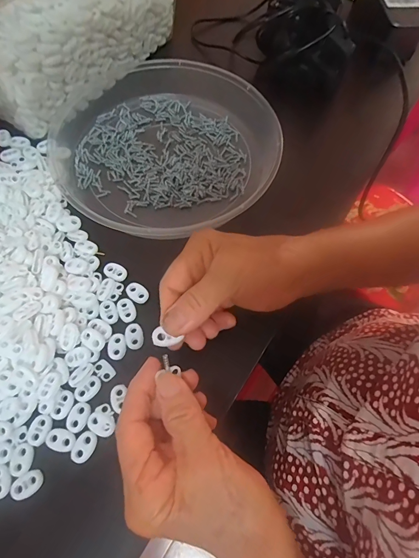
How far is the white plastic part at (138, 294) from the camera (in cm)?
31.0
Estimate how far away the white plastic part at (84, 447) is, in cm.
25.7
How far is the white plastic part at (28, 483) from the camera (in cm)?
24.5
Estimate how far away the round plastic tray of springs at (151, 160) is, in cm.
36.3
